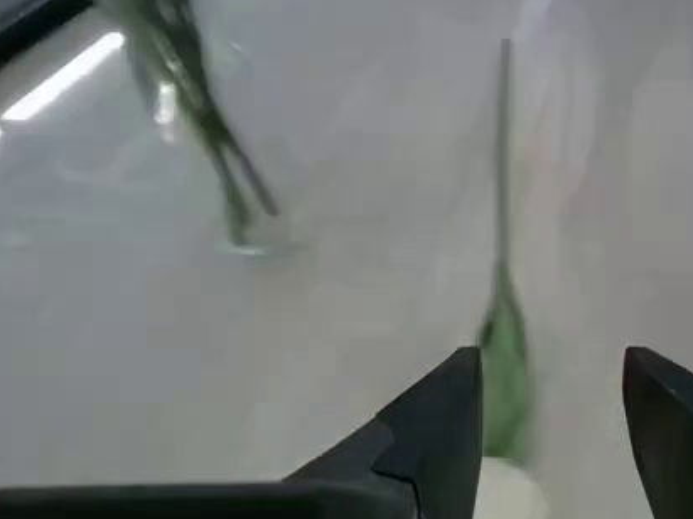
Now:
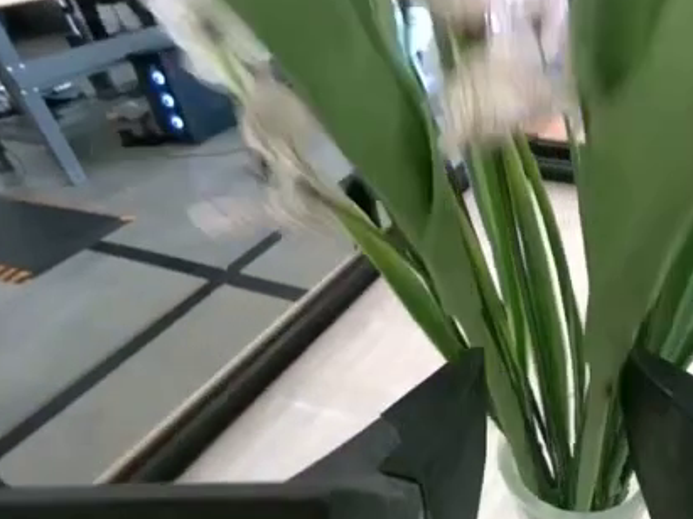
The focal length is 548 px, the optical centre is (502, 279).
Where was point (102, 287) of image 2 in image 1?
out of view
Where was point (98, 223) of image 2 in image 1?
out of view
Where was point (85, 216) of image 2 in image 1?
out of view
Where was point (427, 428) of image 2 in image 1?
on the gripper
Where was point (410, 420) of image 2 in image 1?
on the gripper
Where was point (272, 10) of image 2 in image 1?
out of view
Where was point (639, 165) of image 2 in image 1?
out of view
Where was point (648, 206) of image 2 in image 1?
out of view
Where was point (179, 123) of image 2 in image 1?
out of view
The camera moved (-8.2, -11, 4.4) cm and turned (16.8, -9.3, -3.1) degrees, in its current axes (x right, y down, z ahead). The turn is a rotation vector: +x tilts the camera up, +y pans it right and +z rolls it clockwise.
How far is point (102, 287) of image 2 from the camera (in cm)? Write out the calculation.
Match in image 1: out of view, so can't triangulate
Estimated depth: about 190.4 cm
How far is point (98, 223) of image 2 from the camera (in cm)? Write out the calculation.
Match in image 1: out of view, so can't triangulate
Estimated depth: about 228.1 cm
